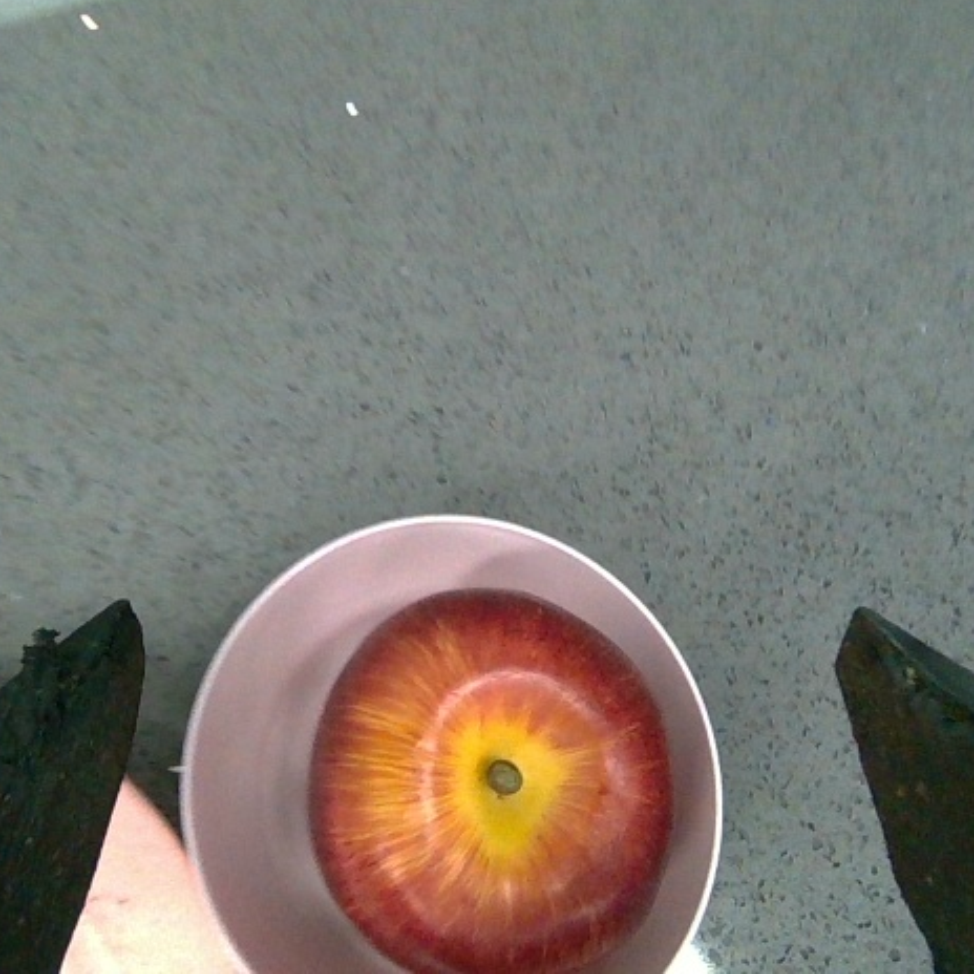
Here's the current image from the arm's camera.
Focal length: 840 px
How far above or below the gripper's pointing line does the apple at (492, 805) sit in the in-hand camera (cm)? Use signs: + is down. 6.5
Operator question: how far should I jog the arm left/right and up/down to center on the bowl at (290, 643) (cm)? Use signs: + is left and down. 3.9, 7.4
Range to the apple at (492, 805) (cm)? 15.8
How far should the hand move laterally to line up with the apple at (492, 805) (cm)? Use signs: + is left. -0.6
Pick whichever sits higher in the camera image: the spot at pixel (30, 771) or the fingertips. the fingertips
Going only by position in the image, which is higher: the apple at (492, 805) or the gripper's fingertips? the gripper's fingertips
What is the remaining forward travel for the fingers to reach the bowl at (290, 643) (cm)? 8.4
